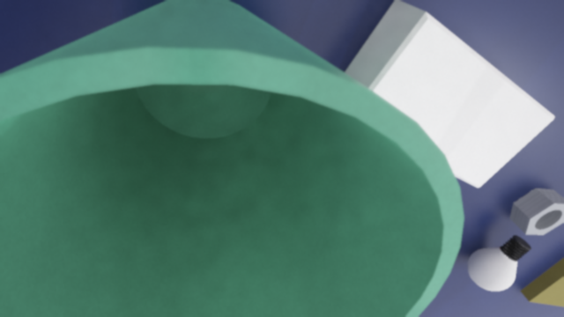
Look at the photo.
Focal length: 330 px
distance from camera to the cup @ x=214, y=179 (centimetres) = 11.6
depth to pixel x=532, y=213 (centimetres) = 19.2
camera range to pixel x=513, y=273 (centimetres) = 20.7
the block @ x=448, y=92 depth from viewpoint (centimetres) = 11.8
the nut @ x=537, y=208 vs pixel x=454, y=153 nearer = pixel x=454, y=153
